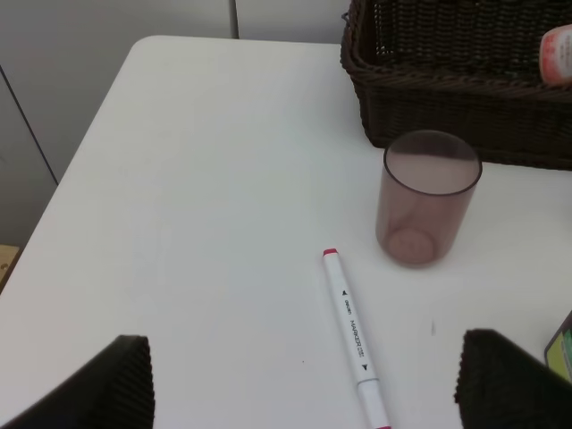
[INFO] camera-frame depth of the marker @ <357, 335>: 358 millimetres
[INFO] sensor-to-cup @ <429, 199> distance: 343 millimetres
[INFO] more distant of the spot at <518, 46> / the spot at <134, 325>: the spot at <518, 46>
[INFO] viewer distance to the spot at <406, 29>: 562 millimetres
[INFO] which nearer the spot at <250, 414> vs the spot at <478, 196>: the spot at <250, 414>
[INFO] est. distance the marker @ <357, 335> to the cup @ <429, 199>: 100 millimetres
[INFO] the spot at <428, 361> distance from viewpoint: 358 millimetres
